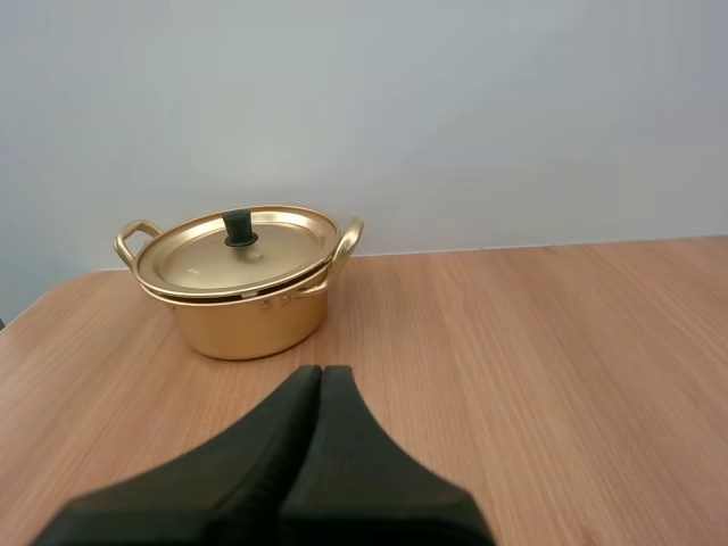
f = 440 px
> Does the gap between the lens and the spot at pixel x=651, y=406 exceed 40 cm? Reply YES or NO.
NO
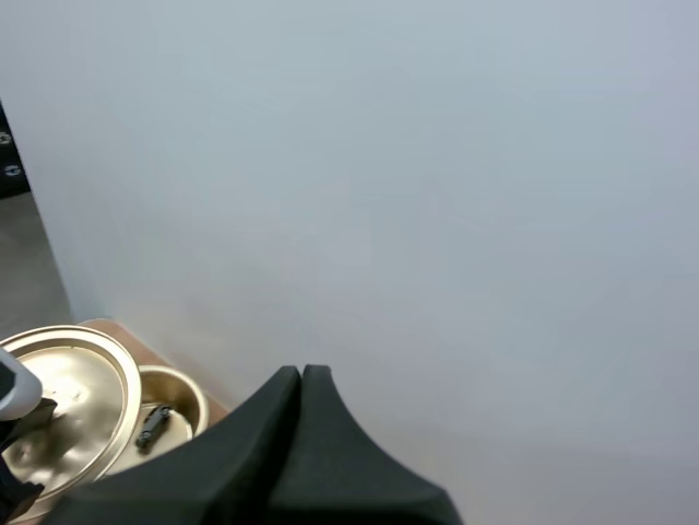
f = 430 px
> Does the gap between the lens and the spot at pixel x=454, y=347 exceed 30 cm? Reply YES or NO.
YES
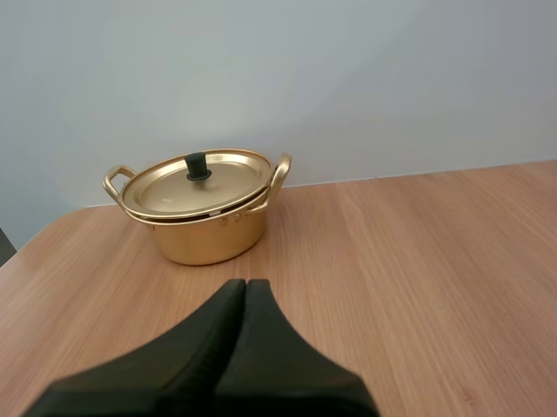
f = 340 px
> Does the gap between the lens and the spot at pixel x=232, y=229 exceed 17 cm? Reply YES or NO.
YES
